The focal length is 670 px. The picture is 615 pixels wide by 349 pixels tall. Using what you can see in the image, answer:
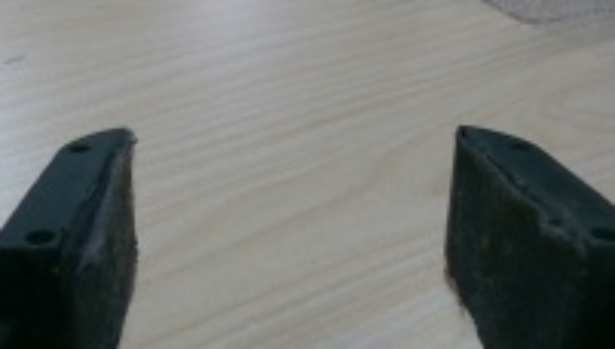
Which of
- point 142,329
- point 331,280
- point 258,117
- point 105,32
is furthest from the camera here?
point 105,32

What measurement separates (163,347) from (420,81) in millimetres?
166

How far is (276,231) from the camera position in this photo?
0.195 m

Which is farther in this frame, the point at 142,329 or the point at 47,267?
the point at 142,329

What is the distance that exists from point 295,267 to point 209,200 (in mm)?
37

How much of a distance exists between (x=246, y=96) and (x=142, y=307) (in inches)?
4.34

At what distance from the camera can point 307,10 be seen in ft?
1.080

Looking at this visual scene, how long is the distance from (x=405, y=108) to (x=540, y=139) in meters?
0.049

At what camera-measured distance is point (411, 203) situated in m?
0.211

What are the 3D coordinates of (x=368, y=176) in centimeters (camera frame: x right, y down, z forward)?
(1.9, 0.0, 22.1)

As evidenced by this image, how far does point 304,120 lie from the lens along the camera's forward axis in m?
0.245

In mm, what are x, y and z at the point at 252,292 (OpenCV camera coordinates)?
(-15, 30, 175)

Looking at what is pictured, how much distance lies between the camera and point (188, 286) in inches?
6.86

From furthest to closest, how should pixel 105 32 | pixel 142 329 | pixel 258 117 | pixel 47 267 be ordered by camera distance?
pixel 105 32 → pixel 258 117 → pixel 142 329 → pixel 47 267

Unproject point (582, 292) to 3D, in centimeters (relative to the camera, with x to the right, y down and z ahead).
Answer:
(2.9, 1.2, 7.4)

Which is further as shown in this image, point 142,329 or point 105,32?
point 105,32

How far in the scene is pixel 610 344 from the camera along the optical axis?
3.03 inches

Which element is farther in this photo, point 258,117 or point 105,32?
point 105,32

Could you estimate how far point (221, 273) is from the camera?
17.9cm

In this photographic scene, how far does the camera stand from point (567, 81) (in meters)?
0.290

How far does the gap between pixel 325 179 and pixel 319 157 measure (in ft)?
0.039

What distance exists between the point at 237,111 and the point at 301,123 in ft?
0.080

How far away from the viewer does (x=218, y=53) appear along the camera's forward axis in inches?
11.16
